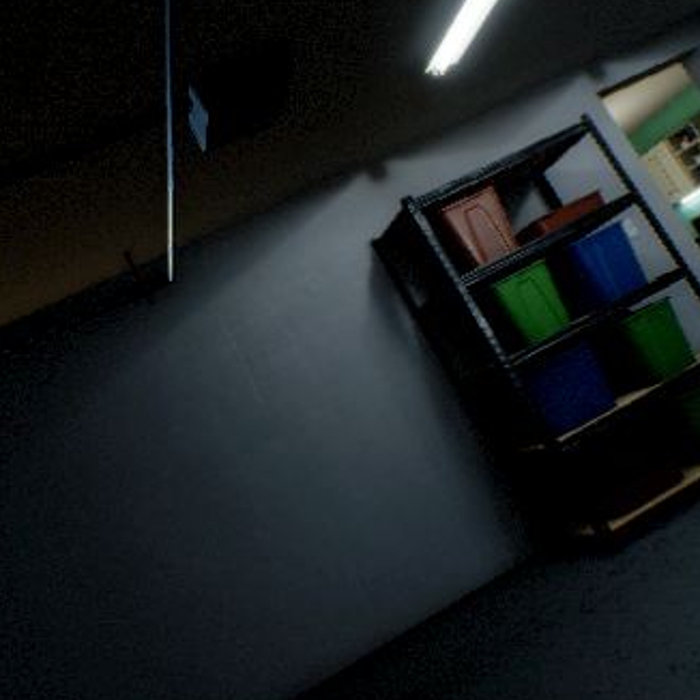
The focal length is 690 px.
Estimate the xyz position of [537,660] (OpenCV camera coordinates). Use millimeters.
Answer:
(678, 1180, 2767)

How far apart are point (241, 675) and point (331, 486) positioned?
1.08 meters

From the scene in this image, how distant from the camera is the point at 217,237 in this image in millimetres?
4002

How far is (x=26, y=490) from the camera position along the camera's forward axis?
341 centimetres

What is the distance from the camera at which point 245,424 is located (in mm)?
3799

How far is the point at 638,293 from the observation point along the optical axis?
12.7ft

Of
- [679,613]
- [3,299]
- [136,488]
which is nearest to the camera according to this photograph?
[679,613]

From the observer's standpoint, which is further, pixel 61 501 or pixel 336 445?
pixel 336 445

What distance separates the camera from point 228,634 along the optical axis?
3.53m

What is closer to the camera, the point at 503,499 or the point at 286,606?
the point at 286,606

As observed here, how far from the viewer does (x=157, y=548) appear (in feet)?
11.6

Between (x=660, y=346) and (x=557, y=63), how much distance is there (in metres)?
1.92

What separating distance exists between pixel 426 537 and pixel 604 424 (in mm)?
1097

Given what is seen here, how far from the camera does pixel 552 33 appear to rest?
13.2 ft

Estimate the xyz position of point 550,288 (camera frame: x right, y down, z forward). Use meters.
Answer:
(0.99, -0.31, 3.78)

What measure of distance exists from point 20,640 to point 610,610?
2.73 metres

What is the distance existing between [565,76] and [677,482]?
2.71m

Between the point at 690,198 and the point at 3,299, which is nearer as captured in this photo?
the point at 3,299

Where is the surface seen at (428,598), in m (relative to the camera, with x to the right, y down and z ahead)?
(0.38, 1.35, 3.84)

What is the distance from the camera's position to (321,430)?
12.8ft

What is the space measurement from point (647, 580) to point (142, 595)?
91.7 inches

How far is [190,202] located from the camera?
135 inches

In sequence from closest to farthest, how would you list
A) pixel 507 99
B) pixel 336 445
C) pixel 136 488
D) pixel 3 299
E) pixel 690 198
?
1. pixel 3 299
2. pixel 136 488
3. pixel 336 445
4. pixel 507 99
5. pixel 690 198
